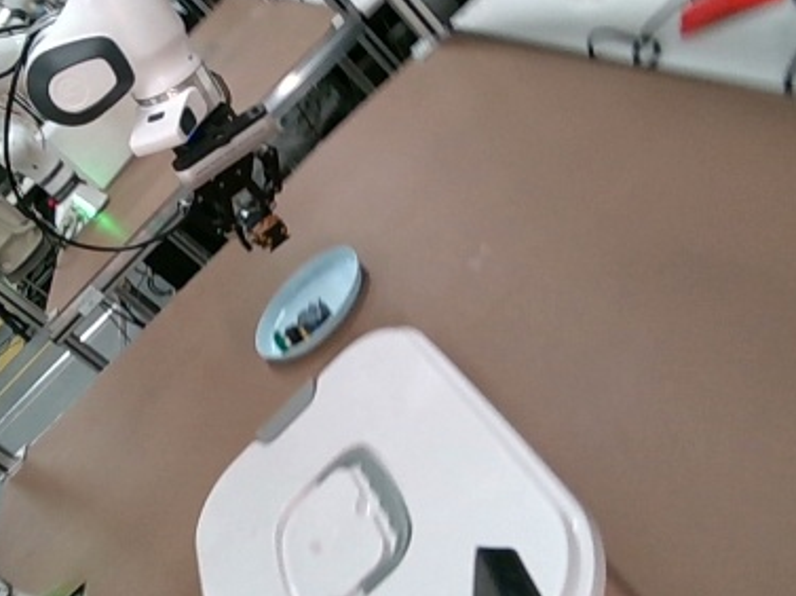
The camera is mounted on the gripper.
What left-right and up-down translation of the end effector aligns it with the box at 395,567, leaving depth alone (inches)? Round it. 3 inches to the right, 6 inches down
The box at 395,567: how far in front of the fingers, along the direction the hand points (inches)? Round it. 11 inches
